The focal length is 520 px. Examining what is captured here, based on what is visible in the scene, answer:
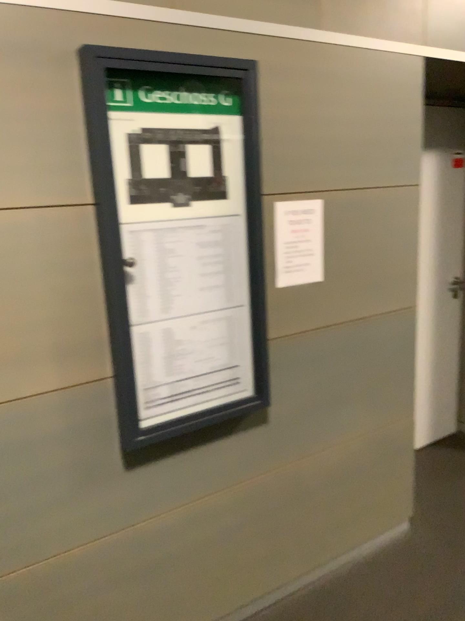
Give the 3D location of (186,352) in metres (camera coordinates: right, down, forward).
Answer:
(-0.14, 0.15, 1.67)

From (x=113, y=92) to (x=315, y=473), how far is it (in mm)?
1548

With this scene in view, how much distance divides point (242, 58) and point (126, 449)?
125 centimetres

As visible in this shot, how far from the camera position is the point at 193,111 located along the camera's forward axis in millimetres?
1552

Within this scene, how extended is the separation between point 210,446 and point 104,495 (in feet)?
1.25

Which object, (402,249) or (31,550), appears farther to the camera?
(402,249)

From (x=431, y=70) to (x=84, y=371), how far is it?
2.27 m

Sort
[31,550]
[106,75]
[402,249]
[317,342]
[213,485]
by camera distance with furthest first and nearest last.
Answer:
[402,249], [317,342], [213,485], [31,550], [106,75]

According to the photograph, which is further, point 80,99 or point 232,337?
point 232,337

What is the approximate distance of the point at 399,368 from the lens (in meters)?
2.23

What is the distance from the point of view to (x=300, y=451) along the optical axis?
2004 millimetres

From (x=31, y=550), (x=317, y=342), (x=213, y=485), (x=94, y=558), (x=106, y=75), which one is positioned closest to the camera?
(x=106, y=75)

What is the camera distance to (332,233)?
1.91 metres

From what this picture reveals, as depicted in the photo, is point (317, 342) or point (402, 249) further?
point (402, 249)

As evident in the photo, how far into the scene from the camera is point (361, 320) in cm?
206

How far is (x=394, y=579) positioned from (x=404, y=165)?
1701mm

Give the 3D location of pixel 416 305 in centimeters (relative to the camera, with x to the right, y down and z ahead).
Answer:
(80, 1, 225)

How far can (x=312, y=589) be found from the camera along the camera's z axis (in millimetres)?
2119

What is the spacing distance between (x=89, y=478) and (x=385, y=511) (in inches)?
55.9

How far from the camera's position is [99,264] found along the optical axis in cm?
147

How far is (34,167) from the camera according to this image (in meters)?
1.34

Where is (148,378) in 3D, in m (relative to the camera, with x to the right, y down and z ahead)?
(-0.26, 0.23, 1.61)

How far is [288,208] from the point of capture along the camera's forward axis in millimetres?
1792
